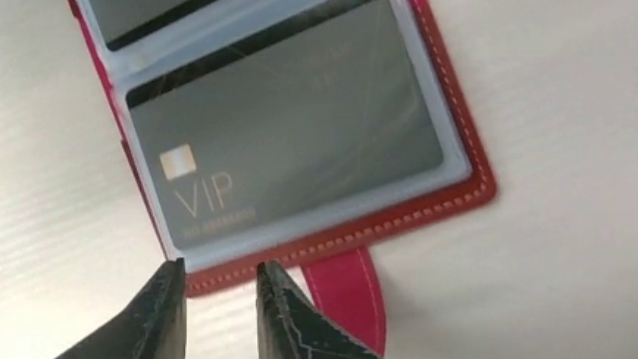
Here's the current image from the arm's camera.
For alignment with the black card at (282, 125), the direction of travel is right.
The approach-axis offset between the TCP and the black card at (282, 125) is five centimetres.
